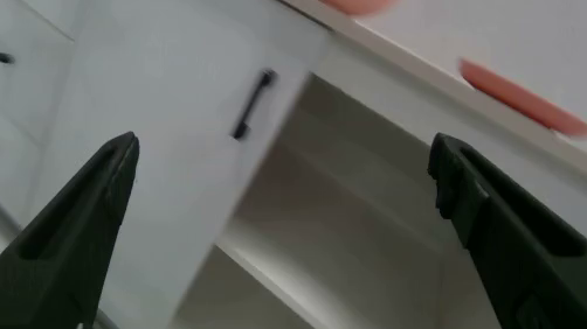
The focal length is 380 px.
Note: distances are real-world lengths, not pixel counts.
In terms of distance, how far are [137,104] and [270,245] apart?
0.311 meters

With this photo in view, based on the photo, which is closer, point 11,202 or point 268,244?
point 268,244

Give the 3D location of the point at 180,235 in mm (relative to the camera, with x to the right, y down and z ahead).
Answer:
(-182, 114, 600)

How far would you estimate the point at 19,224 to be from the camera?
0.814 m

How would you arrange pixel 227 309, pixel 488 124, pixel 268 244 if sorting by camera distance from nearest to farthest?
pixel 488 124
pixel 268 244
pixel 227 309

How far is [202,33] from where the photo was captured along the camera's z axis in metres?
0.504

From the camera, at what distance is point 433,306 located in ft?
2.322

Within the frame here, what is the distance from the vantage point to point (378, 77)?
0.422m

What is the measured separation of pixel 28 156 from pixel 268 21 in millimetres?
614

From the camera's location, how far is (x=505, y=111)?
0.373 m

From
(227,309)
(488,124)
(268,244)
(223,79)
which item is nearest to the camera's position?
(488,124)

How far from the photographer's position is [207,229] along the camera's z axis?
22.58 inches

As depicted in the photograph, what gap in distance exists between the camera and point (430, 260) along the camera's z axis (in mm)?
850

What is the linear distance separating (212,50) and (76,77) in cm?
29.8

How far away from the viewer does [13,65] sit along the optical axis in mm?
710

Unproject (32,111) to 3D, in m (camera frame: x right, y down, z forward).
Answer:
(-0.521, -0.106, 0.709)

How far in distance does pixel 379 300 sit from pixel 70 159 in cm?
60.6

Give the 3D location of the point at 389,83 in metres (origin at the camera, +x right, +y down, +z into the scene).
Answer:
(0.103, -0.088, 0.419)

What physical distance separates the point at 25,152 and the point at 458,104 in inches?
31.85

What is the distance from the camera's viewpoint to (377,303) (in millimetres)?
632

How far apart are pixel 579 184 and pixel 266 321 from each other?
0.652 m

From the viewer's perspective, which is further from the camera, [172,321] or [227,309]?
[227,309]

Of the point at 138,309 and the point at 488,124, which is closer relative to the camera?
the point at 488,124
